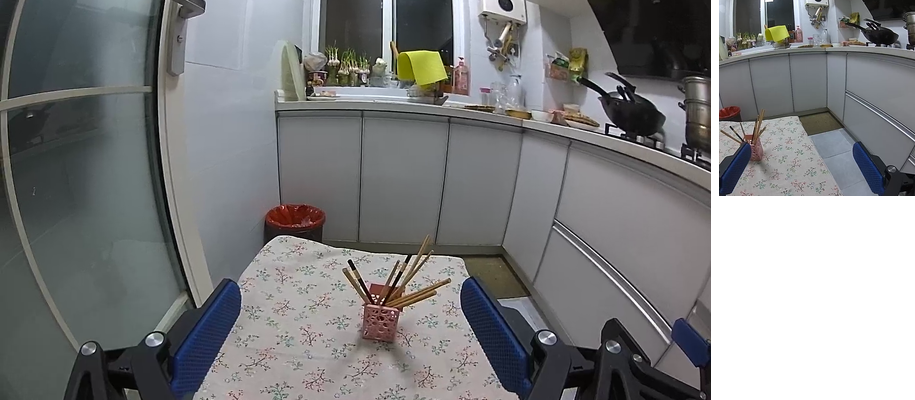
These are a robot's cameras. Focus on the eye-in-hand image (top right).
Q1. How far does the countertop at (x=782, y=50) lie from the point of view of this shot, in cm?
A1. Its depth is about 110.0 cm.

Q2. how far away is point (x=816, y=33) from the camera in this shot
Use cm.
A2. About 165.9 cm from the camera.

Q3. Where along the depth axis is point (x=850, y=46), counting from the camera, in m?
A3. Approximately 0.831 m.

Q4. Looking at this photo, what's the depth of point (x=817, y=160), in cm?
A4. It's 47.0 cm away.

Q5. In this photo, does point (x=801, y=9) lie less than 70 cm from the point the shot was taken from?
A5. No

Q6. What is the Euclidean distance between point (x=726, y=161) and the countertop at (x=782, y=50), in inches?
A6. About 46.5 in apart.

